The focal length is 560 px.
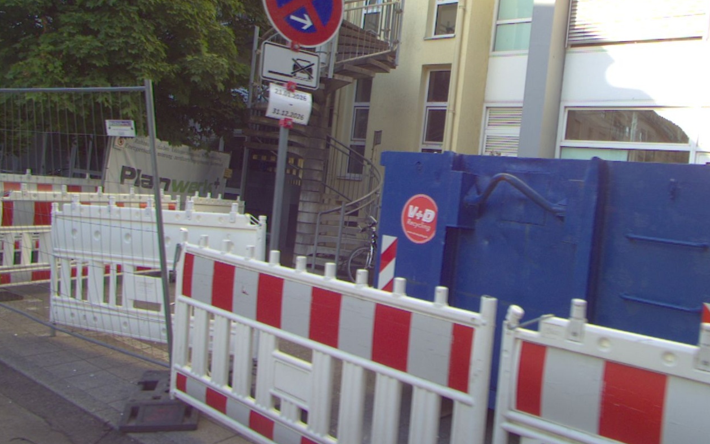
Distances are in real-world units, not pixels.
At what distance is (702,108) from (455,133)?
4.23 m

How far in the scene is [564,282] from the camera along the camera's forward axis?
10.3 feet

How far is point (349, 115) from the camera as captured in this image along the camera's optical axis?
12.3 meters

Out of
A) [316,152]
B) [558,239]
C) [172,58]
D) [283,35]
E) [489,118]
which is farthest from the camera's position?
[489,118]

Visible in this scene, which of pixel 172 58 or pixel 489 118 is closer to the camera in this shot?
pixel 172 58

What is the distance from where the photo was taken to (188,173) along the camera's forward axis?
987cm

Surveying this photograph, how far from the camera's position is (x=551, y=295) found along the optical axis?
320 centimetres

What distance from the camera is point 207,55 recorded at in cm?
816

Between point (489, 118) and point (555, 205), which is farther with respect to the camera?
point (489, 118)

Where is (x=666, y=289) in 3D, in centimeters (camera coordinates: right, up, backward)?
(161, -34, -275)

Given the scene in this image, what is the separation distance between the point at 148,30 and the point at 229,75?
1342 millimetres

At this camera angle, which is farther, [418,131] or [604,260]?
[418,131]

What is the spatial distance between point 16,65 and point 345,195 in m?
6.13

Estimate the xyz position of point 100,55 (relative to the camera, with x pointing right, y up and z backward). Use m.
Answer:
(-3.17, 2.03, -7.32)

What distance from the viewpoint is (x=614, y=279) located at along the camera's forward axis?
2944 millimetres

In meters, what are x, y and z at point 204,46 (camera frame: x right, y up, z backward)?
(-2.11, 2.40, -8.11)

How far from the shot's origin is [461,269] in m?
3.68

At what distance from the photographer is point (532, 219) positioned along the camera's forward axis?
130 inches

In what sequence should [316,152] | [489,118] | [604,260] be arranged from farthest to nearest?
[489,118] > [316,152] > [604,260]

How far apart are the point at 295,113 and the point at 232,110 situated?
5.64 ft

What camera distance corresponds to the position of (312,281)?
8.72 m

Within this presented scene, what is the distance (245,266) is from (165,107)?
7.41 m

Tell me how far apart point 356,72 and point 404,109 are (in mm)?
2701
